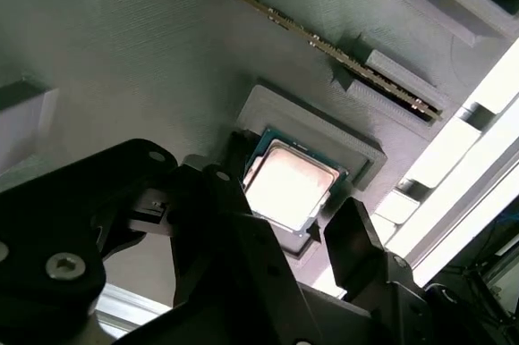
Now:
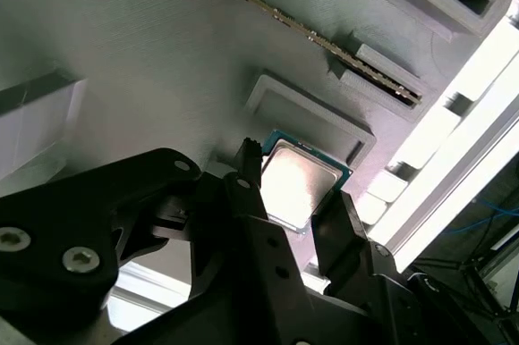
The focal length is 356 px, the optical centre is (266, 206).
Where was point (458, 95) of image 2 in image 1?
[477, 106]
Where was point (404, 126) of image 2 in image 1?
[419, 144]
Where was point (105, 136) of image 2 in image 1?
[81, 151]
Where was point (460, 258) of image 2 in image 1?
[463, 263]
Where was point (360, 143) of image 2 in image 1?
[368, 161]
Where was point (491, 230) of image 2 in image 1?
[495, 234]
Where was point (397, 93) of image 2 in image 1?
[414, 107]
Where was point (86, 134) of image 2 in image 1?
[60, 149]
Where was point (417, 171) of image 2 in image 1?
[430, 190]
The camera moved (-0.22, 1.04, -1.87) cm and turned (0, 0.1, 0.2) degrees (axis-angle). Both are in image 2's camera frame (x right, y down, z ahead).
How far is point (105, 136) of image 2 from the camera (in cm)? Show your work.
Match in image 1: (81, 151)
Lens distortion: small
Corrected for the turn = (81, 151) rotated by (0, -0.1, -0.2) degrees = (80, 152)
Shift in x = 80 - 105 = -25 px
Pixels from centre = 80 - 266 = -186 px
Depth = (focal length * move right - pixels from centre * move ahead) / shift = (356 * (-0.22) - (-186) * (-1.87)) / (-25) = (-78.32 - 347.82) / (-25) = -426.14 / (-25) = 17.0 cm
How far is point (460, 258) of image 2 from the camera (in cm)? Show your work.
Match in image 1: (463, 263)
Lens distortion: small
Corrected for the turn = (463, 263) rotated by (0, -0.1, -0.2) degrees = (462, 262)
Shift in y = 262 - 258 = 4 px, too small to triangulate
Depth by eye ≈ 127.6 cm
